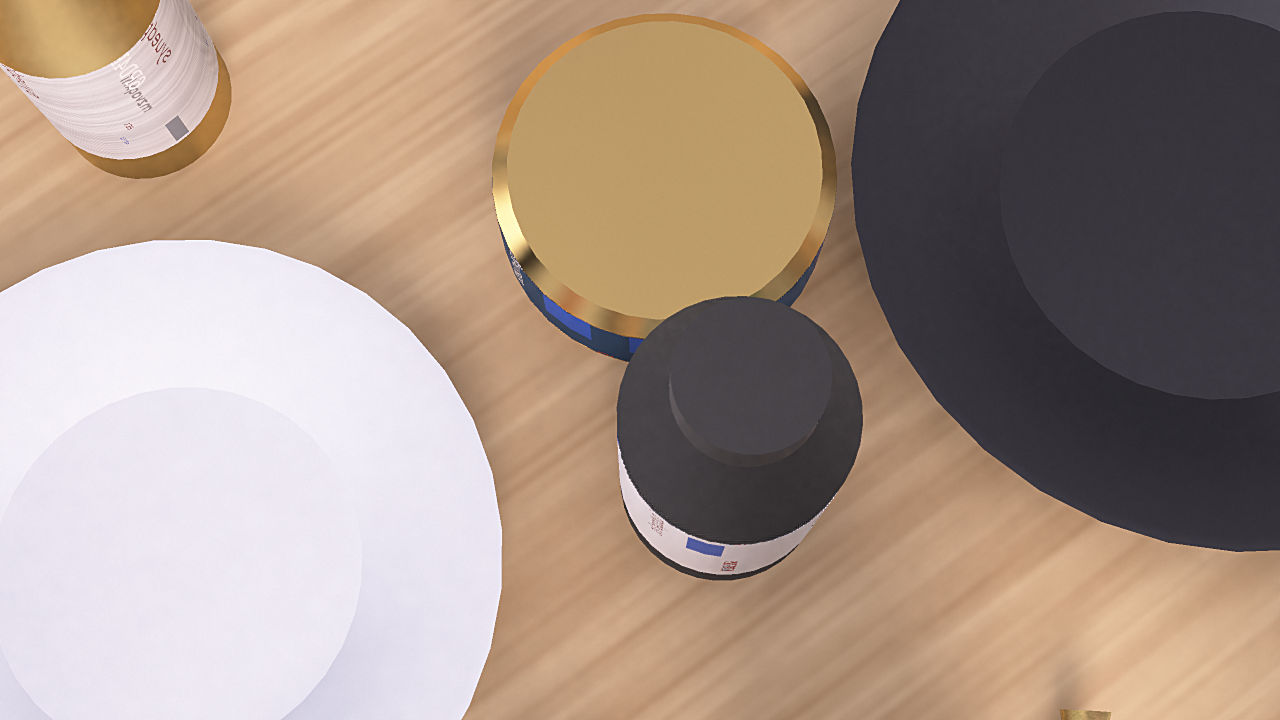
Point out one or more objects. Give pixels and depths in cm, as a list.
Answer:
- can (660, 177): 40.8 cm

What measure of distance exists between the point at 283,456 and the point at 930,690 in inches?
6.76

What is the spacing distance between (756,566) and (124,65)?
187 mm

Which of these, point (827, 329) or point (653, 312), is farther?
point (827, 329)

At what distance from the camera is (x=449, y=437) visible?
0.41 m

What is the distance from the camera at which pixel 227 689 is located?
409 millimetres

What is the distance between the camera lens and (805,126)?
41.1 centimetres

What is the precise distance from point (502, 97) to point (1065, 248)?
0.505 feet

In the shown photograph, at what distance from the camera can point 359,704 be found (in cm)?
40.3

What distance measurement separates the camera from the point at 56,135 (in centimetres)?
44.7

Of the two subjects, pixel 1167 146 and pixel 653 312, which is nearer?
pixel 653 312

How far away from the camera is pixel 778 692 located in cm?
41.3

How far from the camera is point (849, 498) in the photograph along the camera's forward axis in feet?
1.39

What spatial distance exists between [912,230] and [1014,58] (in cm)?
5.9

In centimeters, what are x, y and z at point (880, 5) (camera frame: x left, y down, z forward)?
(-6.5, -9.7, 45.6)

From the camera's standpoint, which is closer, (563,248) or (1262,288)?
(563,248)

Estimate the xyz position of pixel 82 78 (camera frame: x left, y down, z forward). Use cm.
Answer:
(12.7, -6.4, 38.1)

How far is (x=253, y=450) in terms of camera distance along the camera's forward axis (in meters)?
0.42
